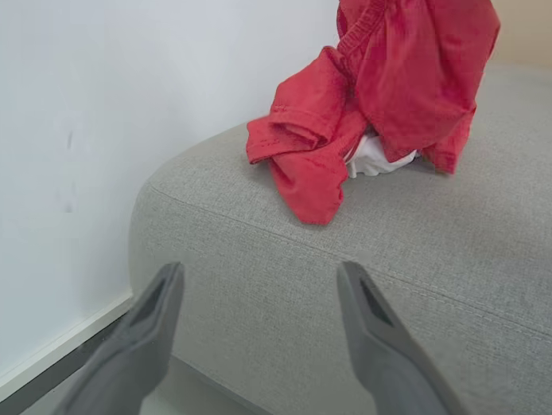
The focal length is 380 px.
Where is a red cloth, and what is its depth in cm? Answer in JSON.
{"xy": [396, 82], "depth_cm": 30.9}
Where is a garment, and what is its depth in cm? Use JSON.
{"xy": [368, 162], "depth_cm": 37.0}
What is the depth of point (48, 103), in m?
0.444
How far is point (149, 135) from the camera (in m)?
0.586
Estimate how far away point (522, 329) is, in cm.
27.4
